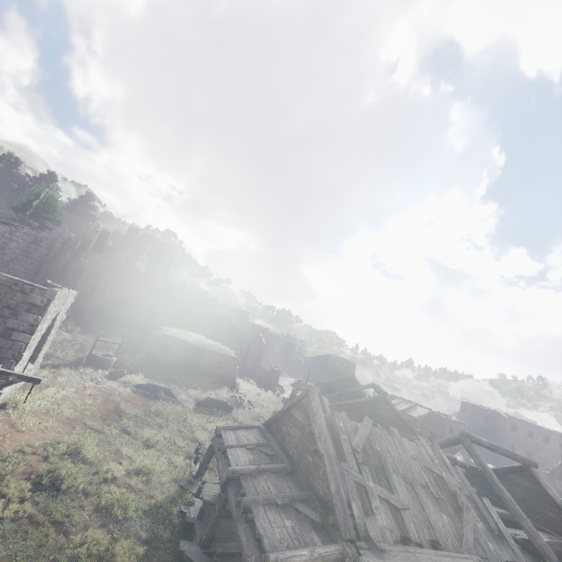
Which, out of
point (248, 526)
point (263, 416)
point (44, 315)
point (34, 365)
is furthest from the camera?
point (263, 416)

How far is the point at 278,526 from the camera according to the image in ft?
27.1

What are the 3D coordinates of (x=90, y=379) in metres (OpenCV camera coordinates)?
(-13.18, 6.82, 19.39)

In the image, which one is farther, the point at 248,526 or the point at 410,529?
the point at 410,529

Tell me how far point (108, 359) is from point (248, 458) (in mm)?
15358

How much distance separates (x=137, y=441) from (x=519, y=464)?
21592 millimetres

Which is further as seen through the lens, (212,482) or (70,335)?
(70,335)

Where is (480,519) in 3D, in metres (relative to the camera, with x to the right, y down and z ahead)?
(7.60, 9.07, 10.70)

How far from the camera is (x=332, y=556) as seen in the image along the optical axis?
292 inches

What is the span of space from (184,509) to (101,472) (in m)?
3.85

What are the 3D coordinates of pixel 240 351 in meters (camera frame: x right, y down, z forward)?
(-5.66, 9.80, 38.94)

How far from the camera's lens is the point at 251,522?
28.3 feet

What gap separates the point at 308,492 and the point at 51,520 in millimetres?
8347

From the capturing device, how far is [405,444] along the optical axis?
12406mm

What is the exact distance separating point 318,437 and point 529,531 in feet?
31.0

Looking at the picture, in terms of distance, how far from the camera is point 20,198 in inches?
2467

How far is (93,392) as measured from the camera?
18.2 m

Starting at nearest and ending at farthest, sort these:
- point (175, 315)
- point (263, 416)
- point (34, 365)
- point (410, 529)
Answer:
point (410, 529), point (34, 365), point (263, 416), point (175, 315)

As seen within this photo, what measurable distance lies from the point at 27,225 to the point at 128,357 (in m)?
18.6

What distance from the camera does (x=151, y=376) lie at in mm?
23594

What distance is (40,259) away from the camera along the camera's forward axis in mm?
28562

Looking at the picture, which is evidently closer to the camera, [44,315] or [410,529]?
[410,529]

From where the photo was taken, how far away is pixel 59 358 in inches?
790
